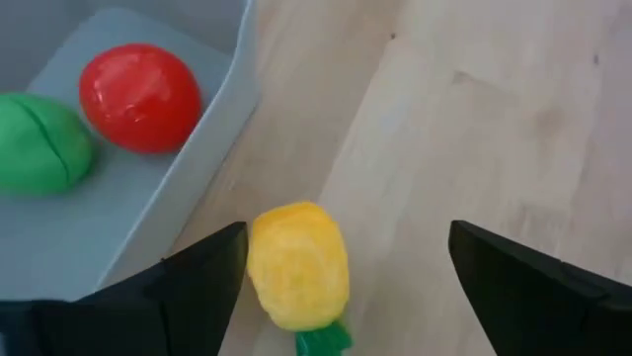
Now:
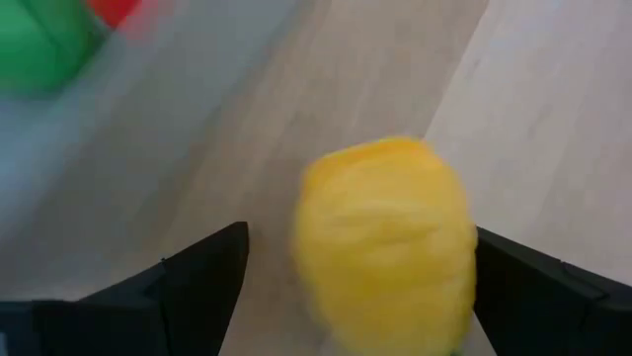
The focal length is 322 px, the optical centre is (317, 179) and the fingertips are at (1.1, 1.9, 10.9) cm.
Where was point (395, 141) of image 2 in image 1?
[299, 205]
